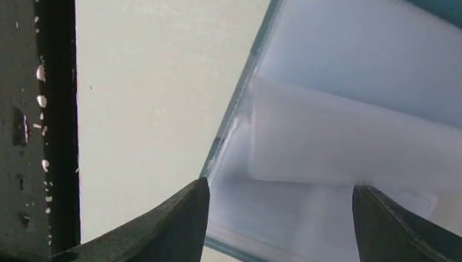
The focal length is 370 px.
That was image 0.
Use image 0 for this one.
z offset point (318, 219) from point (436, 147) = 3 cm
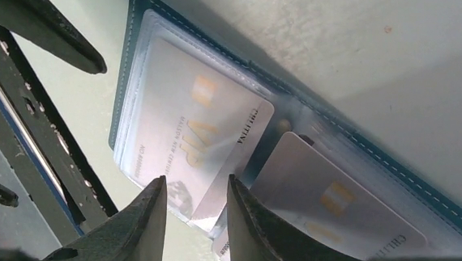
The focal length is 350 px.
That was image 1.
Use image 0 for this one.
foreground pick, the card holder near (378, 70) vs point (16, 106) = the card holder near (378, 70)
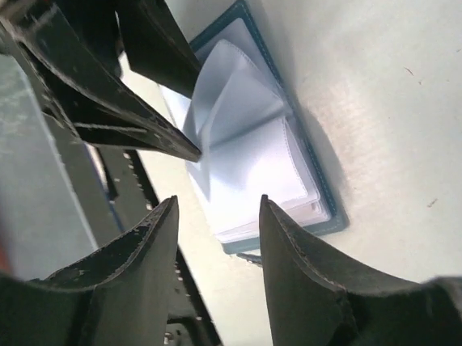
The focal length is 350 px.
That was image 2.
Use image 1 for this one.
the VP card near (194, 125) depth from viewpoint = 14 cm
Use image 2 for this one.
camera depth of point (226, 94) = 22 cm
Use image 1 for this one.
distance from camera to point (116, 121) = 19 cm
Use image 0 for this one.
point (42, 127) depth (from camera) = 19 cm
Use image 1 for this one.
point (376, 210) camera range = 11 cm
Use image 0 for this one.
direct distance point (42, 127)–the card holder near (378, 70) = 15 cm
